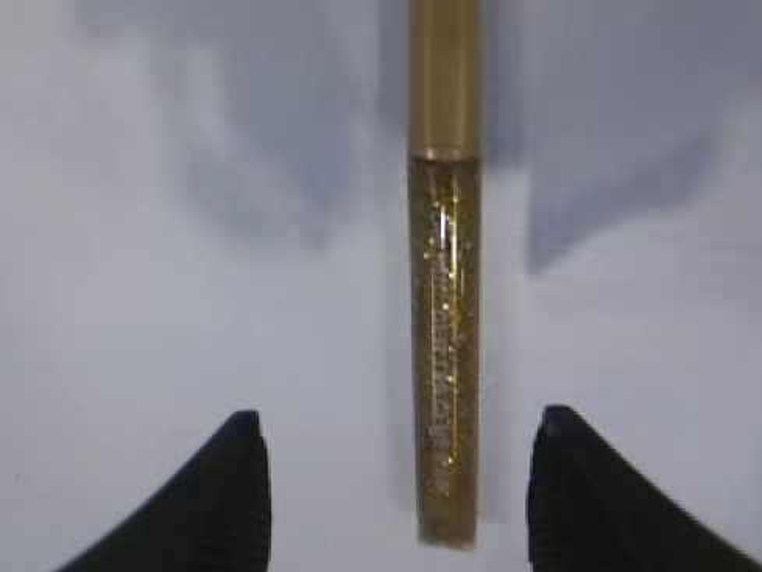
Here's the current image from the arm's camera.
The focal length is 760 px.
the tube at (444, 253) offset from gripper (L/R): right: 1.0 cm
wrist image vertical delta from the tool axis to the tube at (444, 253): up: 1.5 cm
